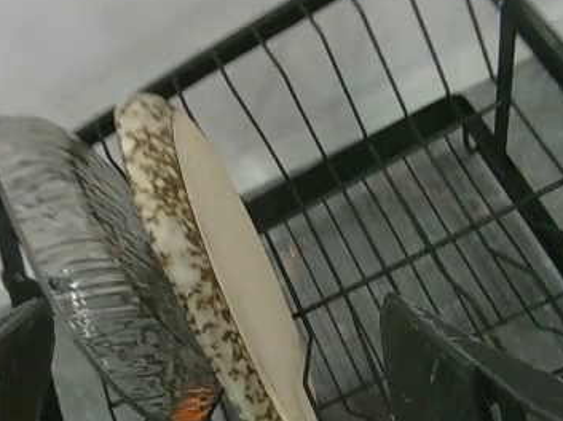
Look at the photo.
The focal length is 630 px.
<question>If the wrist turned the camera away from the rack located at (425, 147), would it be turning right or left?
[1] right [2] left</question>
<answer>2</answer>
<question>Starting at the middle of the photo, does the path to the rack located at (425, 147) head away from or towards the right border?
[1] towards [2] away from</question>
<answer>1</answer>
